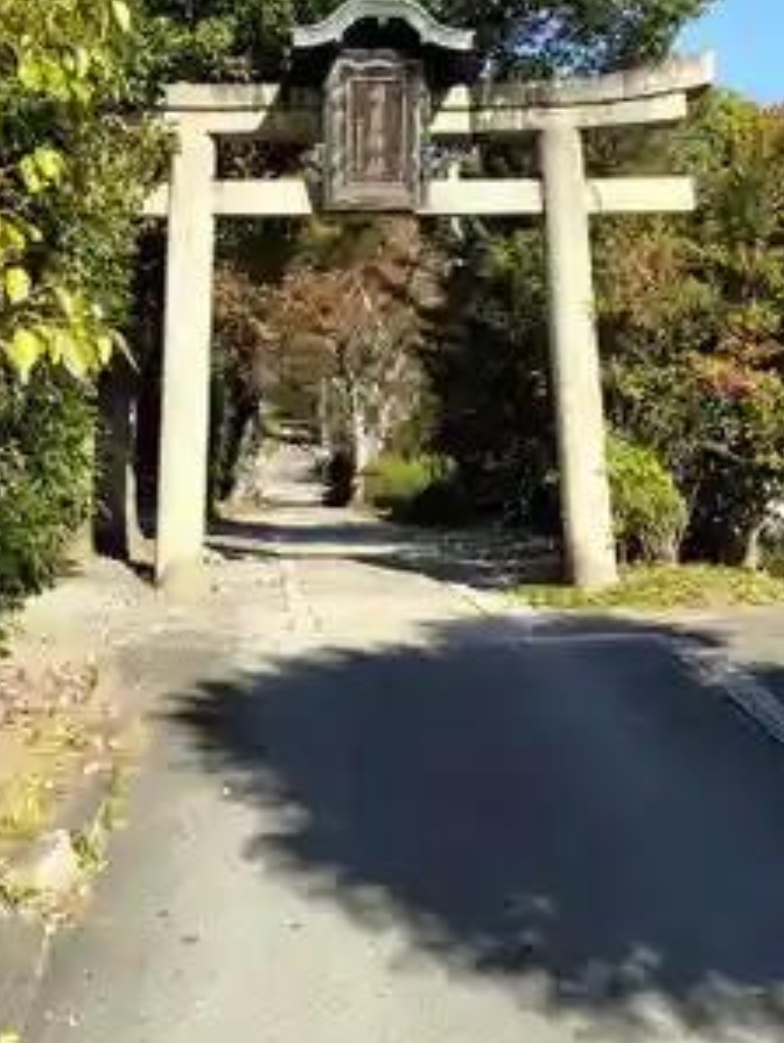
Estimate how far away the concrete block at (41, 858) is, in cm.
637.5
